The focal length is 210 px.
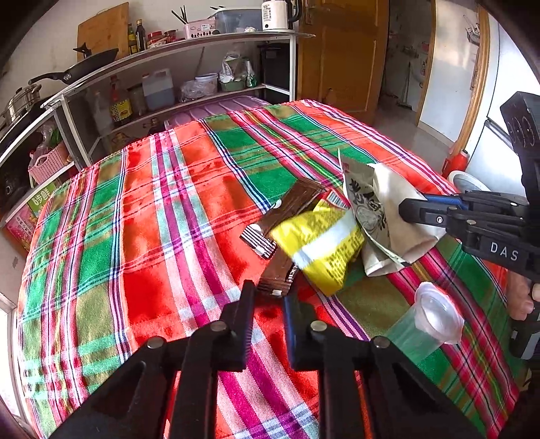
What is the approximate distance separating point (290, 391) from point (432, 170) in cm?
31.3

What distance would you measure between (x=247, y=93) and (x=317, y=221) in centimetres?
123.7

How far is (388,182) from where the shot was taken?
14.6cm

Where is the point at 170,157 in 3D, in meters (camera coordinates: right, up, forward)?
(-0.121, 0.094, 0.229)

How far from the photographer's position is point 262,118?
301 millimetres

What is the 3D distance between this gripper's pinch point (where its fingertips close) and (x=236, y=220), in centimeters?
5.8

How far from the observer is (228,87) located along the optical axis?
36.24 inches

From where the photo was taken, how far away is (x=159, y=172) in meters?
0.211

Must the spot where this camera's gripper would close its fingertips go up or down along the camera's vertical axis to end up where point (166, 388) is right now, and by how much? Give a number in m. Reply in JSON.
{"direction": "down", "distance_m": 0.018}

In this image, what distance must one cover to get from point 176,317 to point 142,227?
9.2 centimetres

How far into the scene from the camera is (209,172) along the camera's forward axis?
20.6cm

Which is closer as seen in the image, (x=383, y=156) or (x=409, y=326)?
(x=409, y=326)

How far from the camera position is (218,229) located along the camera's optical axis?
0.155 meters

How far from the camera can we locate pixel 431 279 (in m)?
0.124

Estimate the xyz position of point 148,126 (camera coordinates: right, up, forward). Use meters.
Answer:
(-0.653, 0.585, 0.899)

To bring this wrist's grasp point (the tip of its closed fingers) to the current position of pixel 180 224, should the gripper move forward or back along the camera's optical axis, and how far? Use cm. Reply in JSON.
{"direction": "forward", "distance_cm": 3.0}

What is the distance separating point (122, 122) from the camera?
0.760 m

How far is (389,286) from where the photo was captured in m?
0.124

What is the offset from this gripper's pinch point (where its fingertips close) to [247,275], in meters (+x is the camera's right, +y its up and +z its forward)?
(-0.012, 0.007, 0.002)

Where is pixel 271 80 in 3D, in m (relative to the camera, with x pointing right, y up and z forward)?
(0.028, 0.882, 0.973)

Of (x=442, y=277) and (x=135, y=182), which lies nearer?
(x=442, y=277)

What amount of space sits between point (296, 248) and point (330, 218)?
2.6cm

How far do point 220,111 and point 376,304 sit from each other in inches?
41.25

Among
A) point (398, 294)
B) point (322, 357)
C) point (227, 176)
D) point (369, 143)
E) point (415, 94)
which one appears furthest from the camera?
point (415, 94)

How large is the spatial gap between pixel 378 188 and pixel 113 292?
0.714 feet

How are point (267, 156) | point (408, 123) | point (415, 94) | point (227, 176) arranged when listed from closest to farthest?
point (227, 176)
point (267, 156)
point (408, 123)
point (415, 94)

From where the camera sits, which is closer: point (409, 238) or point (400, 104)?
point (409, 238)
